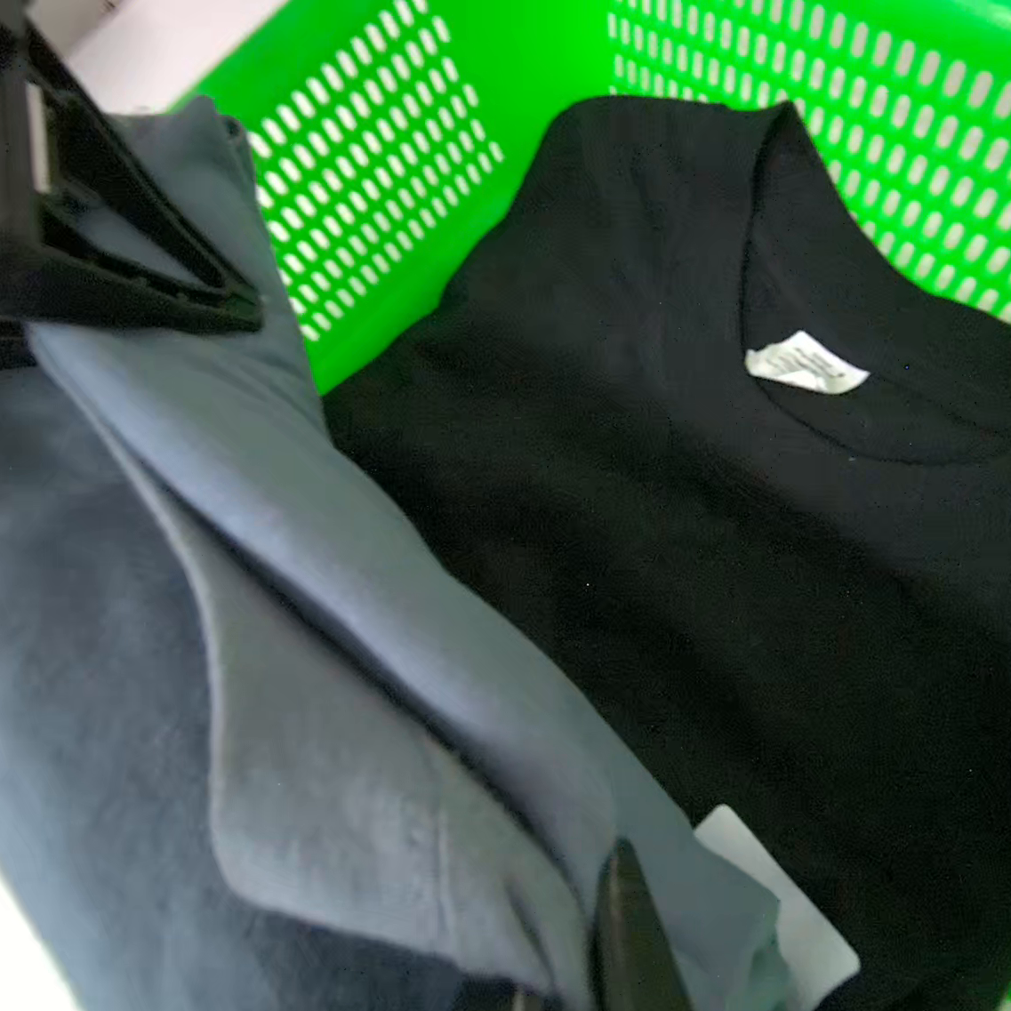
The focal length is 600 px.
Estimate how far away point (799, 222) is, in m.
0.223
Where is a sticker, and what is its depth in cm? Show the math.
Location: (798, 361)
Edges: (761, 349), (869, 376)
Apparent size = sqrt((869 - 761)**2 + (376 - 349)**2) = 111 px
Real size ~ 3.7 cm
Distance = focal length * real size / apparent size = 600 * 3.7 / 111 = 20.0 cm
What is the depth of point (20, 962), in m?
0.226
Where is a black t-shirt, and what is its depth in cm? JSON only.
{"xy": [929, 613], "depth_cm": 18.2}
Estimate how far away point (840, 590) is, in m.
0.190
